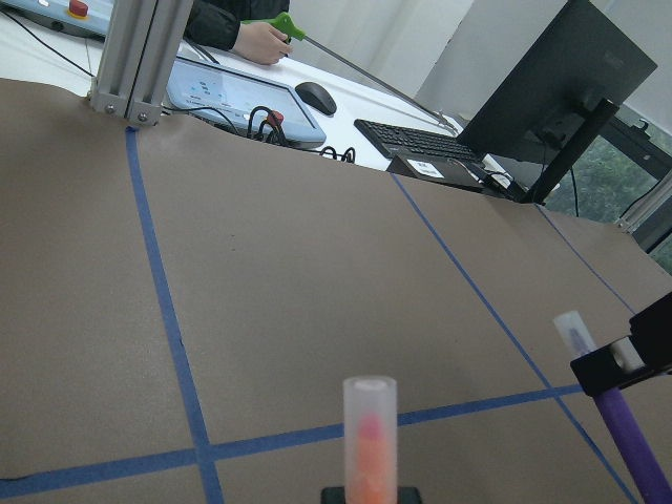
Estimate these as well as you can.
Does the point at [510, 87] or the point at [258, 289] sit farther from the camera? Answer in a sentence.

Comparing how far the point at [510, 87] and the point at [258, 289] are from the camera, the farther is the point at [510, 87].

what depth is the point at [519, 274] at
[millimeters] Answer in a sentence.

The scene depth at the point at [519, 274] is 719 millimetres.

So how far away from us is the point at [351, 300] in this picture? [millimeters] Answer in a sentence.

The camera is separated from the point at [351, 300] by 478 millimetres.

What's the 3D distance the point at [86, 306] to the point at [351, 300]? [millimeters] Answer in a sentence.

In the real scene, the point at [86, 306] and the point at [351, 300] are separated by 236 millimetres, point to point.

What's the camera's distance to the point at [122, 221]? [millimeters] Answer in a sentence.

The camera is separated from the point at [122, 221] by 407 millimetres.

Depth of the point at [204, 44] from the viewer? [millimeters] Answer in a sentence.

Relative to the camera, the point at [204, 44] sits at a depth of 1071 millimetres.

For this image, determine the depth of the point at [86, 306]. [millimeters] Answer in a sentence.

The estimated depth of the point at [86, 306] from the camera is 331 millimetres.

